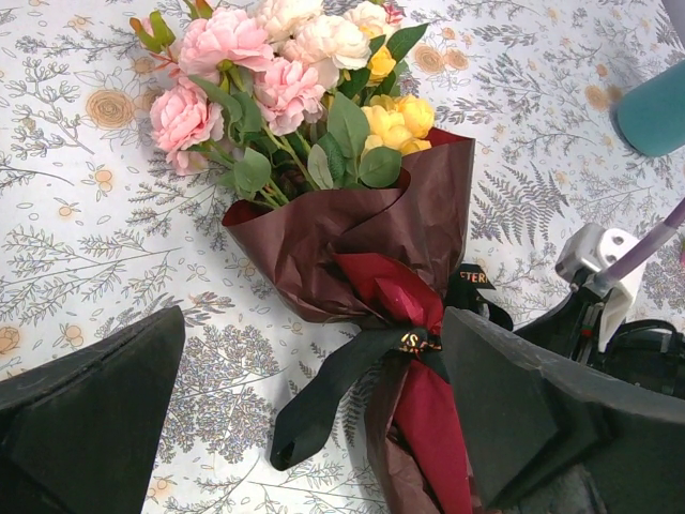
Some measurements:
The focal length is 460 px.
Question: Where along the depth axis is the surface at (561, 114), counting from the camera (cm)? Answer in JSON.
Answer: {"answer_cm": 60.8}

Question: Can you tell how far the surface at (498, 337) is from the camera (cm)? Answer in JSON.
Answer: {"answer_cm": 11.3}

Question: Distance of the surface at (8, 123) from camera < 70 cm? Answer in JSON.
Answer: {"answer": true}

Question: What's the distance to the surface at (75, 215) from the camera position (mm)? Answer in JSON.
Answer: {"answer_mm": 357}

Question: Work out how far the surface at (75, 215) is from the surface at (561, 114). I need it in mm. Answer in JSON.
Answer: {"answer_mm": 577}

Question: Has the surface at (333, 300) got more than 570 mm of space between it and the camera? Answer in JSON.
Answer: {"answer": false}

